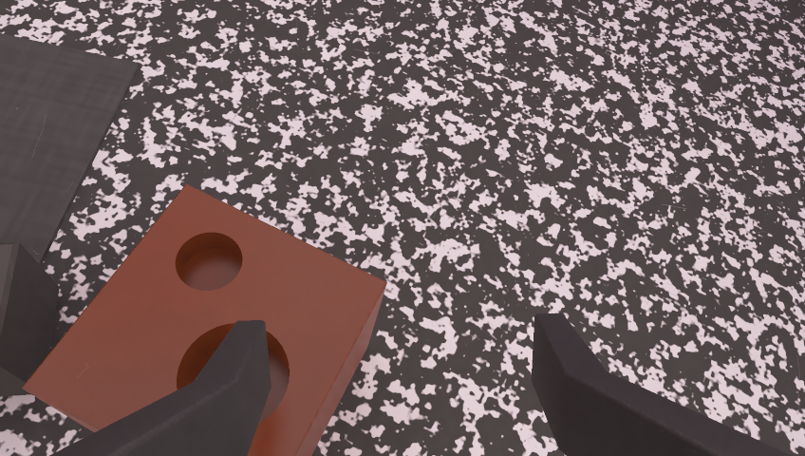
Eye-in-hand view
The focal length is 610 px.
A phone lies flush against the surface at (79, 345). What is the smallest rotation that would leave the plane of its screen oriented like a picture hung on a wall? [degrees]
90°
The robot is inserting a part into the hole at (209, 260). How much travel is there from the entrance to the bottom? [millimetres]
10 mm
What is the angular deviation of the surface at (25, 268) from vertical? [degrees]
0°
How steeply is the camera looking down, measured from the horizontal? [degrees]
60°
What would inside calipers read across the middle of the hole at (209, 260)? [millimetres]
19 mm
